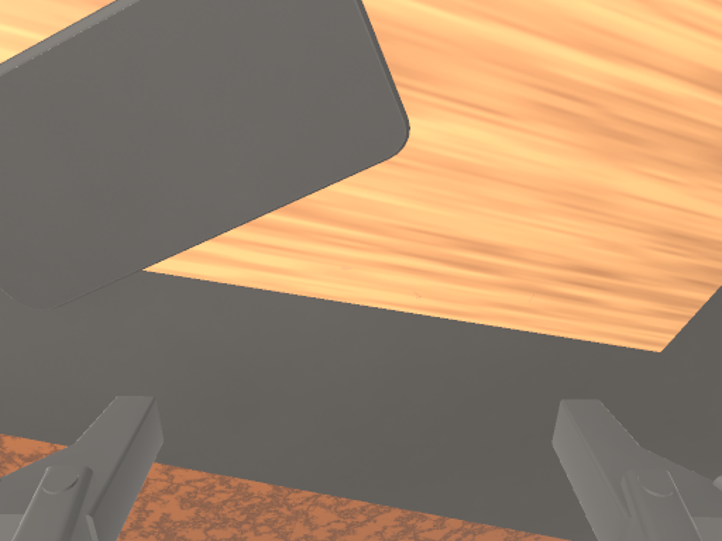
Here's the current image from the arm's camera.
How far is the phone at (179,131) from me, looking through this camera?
Close to 15.6 cm.

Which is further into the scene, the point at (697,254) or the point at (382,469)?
The point at (382,469) is further.

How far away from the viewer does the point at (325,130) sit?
It's roughly 16.1 cm from the lens.

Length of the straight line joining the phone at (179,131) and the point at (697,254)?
Close to 20.8 cm.

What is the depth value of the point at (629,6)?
Roughly 15.8 cm.

